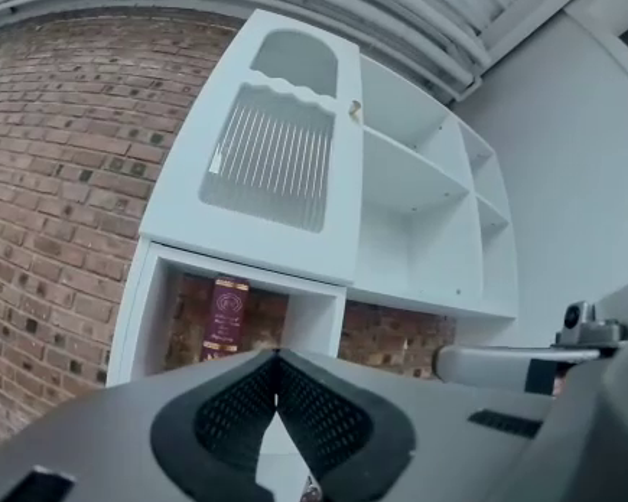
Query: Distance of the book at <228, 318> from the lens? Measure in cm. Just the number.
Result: 24.6
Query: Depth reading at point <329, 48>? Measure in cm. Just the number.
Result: 43.3
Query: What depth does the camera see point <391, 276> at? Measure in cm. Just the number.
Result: 67.9
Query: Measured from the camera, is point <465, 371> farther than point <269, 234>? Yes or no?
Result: No.
